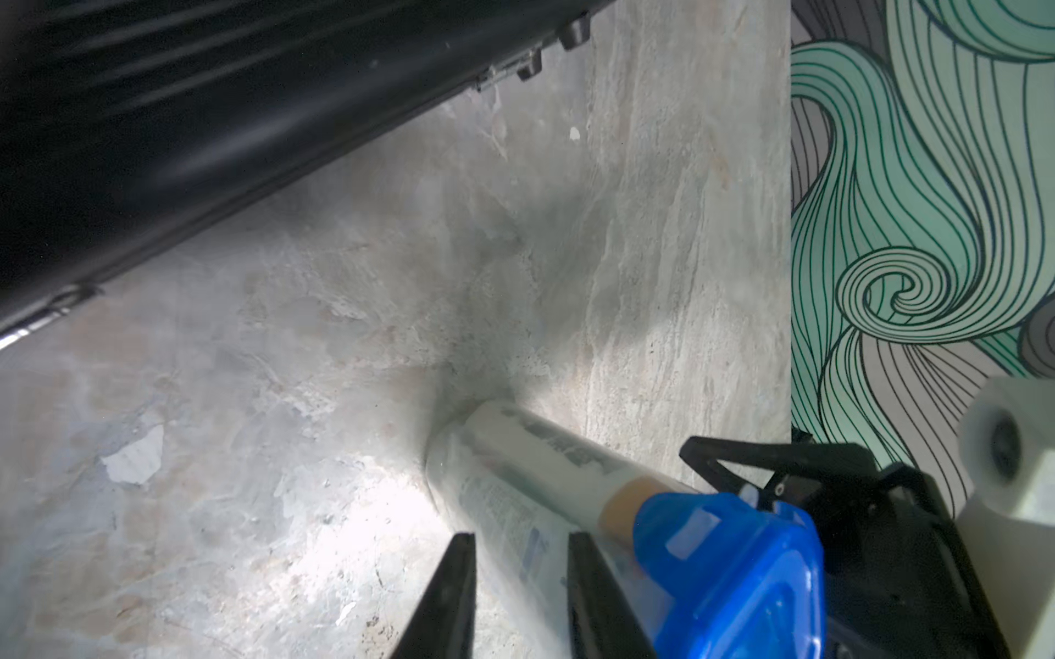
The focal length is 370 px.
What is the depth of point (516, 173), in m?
0.203
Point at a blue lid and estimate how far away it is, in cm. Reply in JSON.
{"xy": [734, 559], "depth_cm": 9.5}
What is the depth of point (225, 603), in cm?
15.4
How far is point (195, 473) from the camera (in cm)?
14.2
